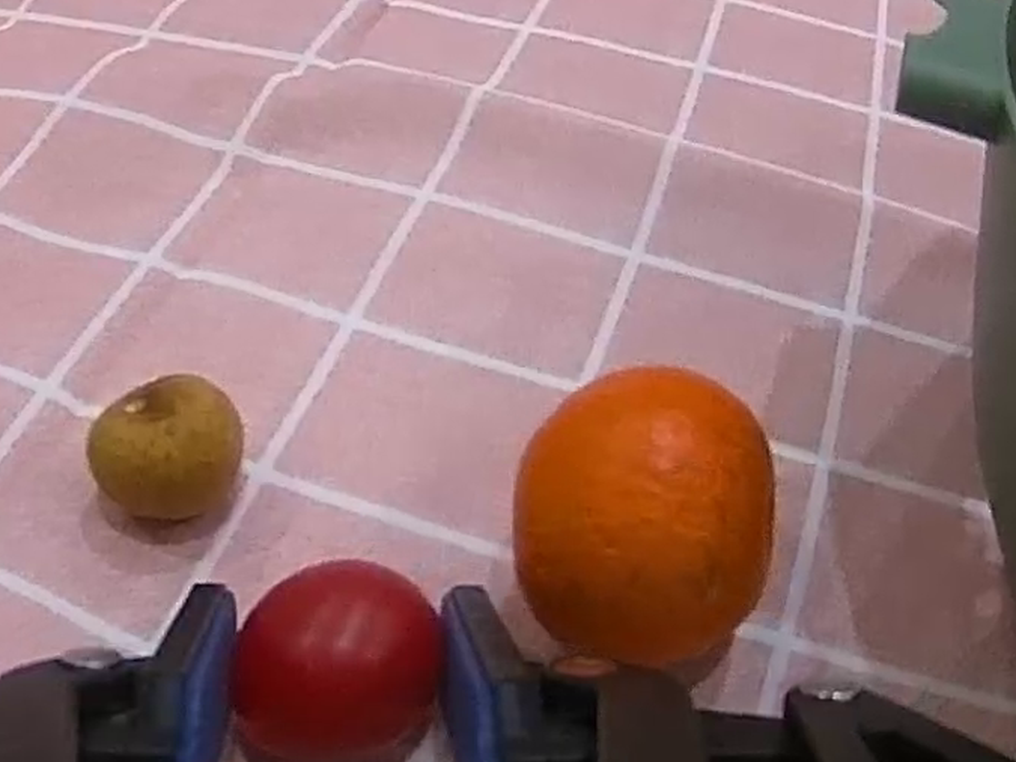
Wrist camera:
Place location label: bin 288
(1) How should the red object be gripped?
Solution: Gently, to avoid squashing it
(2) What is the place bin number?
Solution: The place bin number is 288.
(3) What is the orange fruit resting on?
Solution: A pink cloth with white grid lines
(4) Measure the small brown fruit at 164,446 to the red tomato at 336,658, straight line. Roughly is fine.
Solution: about 7 centimetres
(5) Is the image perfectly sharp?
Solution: No, it's a little soft and grainy
